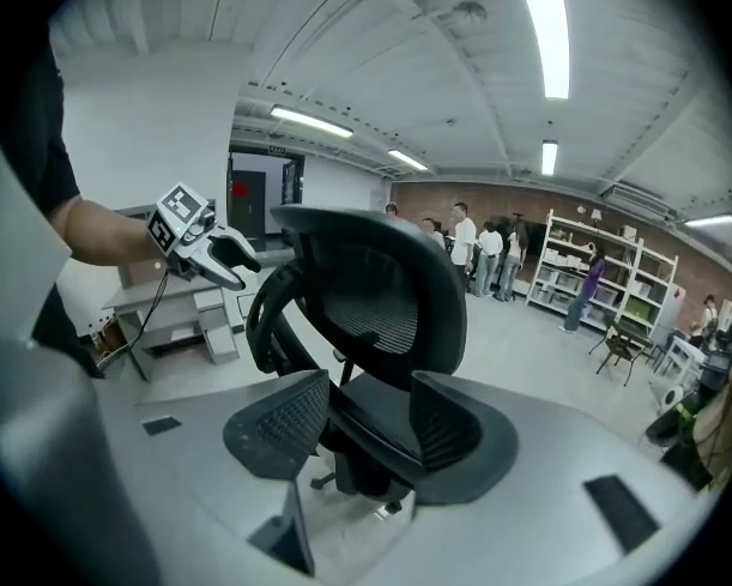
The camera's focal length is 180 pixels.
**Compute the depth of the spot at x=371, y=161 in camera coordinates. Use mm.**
The depth is 4551 mm.

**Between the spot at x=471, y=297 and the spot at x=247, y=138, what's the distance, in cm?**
Estimated: 565.2 cm.

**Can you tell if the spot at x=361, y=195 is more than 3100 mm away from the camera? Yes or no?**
yes

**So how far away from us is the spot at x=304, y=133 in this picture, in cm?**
Somewhere near 293.5 cm.

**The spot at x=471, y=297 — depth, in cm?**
Roughly 336.4 cm.

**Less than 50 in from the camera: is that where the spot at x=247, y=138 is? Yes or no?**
no

